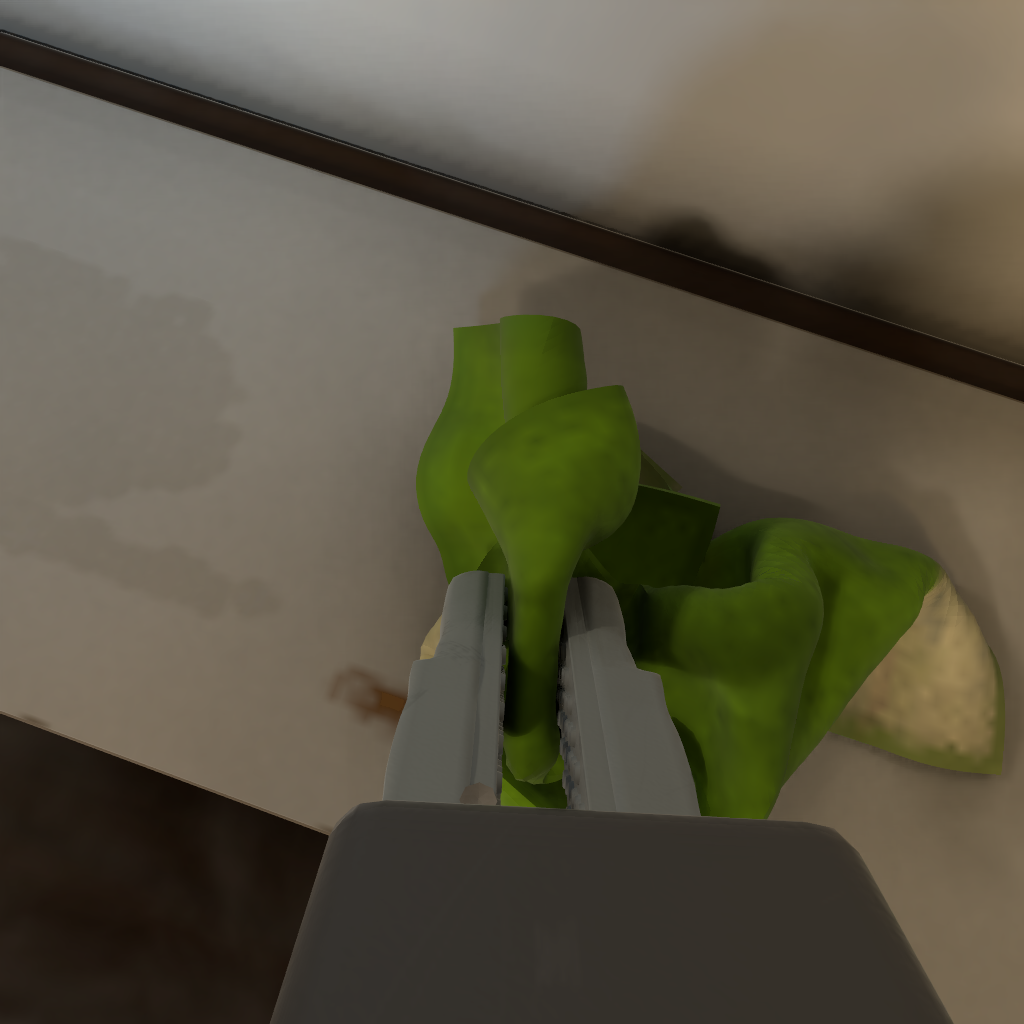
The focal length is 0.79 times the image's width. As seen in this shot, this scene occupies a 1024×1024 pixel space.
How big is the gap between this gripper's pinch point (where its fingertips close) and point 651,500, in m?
0.037

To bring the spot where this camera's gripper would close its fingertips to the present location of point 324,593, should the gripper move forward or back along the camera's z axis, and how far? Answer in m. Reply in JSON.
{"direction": "forward", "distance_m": 0.024}

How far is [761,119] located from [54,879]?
22.8 centimetres

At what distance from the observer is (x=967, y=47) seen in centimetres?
13.7

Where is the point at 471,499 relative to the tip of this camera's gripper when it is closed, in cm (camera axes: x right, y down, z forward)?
(-1.2, -2.3, 0.2)

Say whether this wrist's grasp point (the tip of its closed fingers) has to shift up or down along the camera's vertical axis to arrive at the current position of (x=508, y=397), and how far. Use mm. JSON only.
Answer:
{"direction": "up", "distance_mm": 42}

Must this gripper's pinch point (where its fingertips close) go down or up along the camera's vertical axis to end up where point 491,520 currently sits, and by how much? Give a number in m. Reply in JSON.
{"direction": "up", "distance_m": 0.019}

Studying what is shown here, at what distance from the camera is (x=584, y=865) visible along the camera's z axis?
0.044 m

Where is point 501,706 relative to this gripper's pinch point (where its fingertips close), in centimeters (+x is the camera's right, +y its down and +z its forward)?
(-0.5, 0.8, -4.7)

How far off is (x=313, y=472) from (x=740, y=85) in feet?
0.411

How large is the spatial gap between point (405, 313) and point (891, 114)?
115mm

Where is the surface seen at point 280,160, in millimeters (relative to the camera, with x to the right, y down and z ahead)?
(-61, -93, 214)

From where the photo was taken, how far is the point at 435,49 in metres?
0.181

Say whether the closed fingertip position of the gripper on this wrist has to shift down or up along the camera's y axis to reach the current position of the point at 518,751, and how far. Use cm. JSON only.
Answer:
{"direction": "down", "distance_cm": 2.0}

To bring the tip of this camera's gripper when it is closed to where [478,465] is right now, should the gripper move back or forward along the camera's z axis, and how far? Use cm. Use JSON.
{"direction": "back", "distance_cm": 2.0}

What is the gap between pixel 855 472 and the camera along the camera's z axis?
20.0cm

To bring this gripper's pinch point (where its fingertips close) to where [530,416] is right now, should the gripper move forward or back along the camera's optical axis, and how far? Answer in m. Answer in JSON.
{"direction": "back", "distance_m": 0.026}

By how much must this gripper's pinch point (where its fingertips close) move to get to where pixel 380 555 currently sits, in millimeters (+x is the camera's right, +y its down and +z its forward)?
(-35, -10, 26)

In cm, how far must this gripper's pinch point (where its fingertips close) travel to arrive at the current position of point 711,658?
3.9

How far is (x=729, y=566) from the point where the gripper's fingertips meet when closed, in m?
0.048
